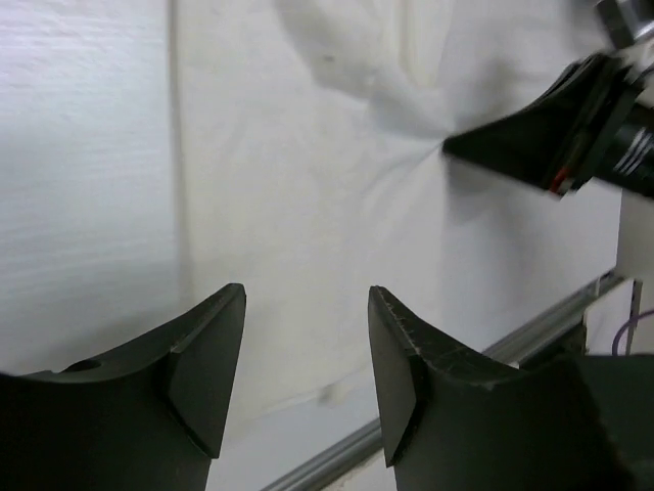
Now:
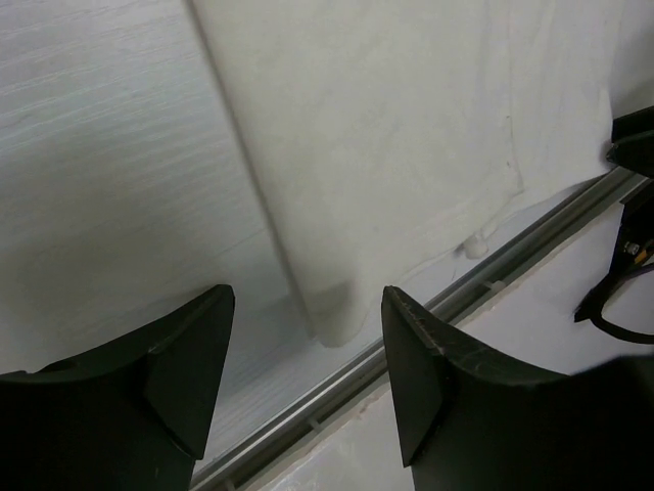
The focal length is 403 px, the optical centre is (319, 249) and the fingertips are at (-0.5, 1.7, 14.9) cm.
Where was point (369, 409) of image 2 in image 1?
[346, 484]
